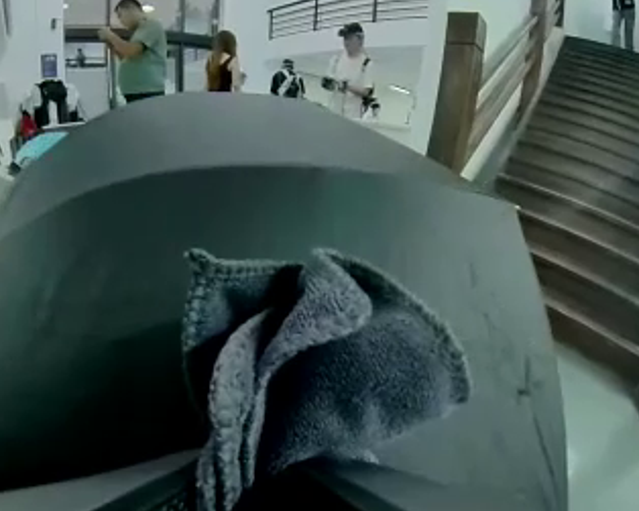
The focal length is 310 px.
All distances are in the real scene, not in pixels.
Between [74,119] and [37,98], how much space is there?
30.88 inches

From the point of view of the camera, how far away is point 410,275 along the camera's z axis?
0.191 meters

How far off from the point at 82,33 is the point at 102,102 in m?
1.510

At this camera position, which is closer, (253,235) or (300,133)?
(253,235)

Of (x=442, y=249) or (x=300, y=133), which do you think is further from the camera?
(x=300, y=133)

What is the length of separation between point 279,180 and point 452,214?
14.0cm

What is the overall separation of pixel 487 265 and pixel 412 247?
0.074 m

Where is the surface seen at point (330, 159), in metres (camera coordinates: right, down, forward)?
(0.009, -0.069, 0.224)

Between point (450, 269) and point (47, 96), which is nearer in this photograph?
point (450, 269)

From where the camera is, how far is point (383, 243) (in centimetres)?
19.5

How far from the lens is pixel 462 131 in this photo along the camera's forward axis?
1.362 metres

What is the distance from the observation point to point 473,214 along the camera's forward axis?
25.6 centimetres

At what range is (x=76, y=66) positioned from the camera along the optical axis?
14.846 feet

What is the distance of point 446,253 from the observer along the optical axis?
0.216 metres

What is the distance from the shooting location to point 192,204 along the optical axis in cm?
16.0

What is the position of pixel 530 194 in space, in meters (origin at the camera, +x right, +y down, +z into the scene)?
(1.345, -0.409, 1.854)

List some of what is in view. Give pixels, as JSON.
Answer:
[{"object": "bunched grey cloth", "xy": [306, 355]}]

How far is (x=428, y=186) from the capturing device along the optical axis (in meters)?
0.249
